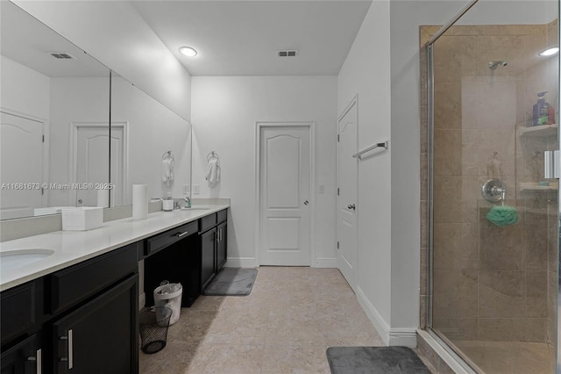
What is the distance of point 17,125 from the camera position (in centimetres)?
132

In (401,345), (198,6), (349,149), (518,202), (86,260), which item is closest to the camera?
(86,260)

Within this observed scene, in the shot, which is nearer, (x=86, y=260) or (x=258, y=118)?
(x=86, y=260)

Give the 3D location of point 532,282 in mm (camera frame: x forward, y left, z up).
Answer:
(1480, -1363, -514)

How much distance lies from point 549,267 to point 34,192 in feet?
8.78

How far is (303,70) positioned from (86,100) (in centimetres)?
249

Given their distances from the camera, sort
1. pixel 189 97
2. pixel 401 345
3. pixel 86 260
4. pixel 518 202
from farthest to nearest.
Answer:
pixel 189 97
pixel 401 345
pixel 518 202
pixel 86 260

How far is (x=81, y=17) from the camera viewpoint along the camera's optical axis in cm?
177

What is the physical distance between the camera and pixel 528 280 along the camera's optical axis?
1497 mm

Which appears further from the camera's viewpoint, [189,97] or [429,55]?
[189,97]

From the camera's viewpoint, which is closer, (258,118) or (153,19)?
(153,19)

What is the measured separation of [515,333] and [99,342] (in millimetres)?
2094

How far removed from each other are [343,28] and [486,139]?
66.7 inches

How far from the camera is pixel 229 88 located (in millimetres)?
3662

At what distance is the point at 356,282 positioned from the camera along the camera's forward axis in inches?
105

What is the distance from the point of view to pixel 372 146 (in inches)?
83.7

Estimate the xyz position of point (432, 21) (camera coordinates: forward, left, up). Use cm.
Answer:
(184, -102, 111)

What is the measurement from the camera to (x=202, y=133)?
145 inches

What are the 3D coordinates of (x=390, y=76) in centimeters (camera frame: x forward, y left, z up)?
(185, -74, 74)

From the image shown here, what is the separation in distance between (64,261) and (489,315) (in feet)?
6.98

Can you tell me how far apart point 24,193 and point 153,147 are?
1.40m

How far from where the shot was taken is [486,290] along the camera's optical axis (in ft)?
5.30

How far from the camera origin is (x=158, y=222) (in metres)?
1.95
